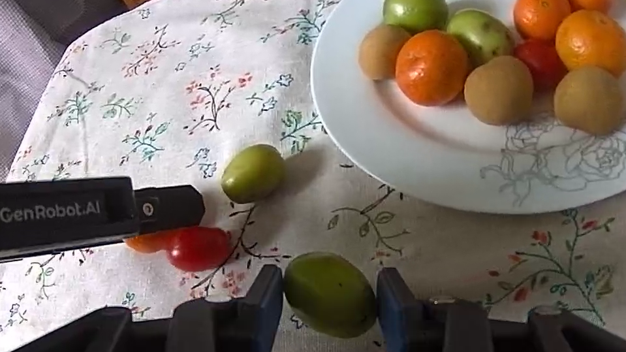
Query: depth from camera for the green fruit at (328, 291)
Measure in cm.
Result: 13.2cm
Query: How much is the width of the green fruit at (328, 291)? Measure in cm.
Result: 3.0cm
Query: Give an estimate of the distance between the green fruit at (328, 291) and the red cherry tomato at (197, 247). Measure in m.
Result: 0.096m
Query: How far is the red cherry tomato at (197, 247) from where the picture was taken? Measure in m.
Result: 0.208m
